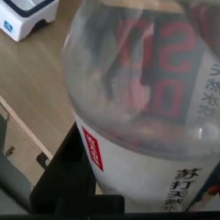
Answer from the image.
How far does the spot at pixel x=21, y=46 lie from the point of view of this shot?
From the lens, the spot at pixel x=21, y=46 is about 425 mm away.
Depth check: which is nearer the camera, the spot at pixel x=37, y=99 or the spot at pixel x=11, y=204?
In the comparison between the spot at pixel x=37, y=99 and the spot at pixel x=11, y=204, the closer to the camera is the spot at pixel x=37, y=99.
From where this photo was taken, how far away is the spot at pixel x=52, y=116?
From the lens, the spot at pixel x=52, y=116 is about 408 mm away.
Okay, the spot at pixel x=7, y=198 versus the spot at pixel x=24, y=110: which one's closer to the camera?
The nearer to the camera, of the spot at pixel x=7, y=198 and the spot at pixel x=24, y=110, is the spot at pixel x=24, y=110.
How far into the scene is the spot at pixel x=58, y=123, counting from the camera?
The range from the camera to the spot at pixel x=58, y=123 is 409 mm.
